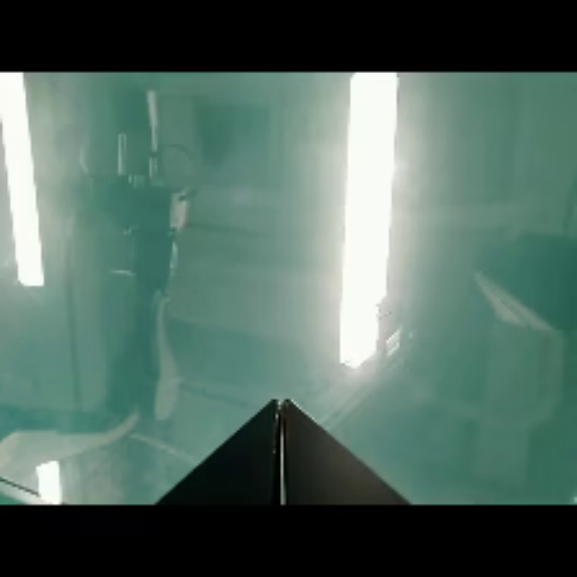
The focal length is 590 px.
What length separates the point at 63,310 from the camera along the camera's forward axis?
0.377 metres

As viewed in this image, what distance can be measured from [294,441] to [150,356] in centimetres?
22.4

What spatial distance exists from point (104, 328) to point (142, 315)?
0.109ft

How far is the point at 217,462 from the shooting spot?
0.126 meters

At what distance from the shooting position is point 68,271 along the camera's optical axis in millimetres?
365

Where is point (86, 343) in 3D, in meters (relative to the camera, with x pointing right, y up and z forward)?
(-0.104, -0.015, 0.375)

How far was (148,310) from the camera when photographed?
0.343 metres

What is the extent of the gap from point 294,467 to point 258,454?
0.010m

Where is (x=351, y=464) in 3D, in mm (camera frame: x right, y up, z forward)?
(21, -30, 123)

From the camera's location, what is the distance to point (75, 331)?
376 millimetres

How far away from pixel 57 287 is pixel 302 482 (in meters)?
0.289

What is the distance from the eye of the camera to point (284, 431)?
15.1cm

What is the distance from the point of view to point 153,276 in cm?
33.4

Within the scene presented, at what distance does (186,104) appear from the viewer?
29.3 centimetres

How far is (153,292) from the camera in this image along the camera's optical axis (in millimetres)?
337

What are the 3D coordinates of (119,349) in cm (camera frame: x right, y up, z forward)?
(-8.0, -1.7, 36.2)
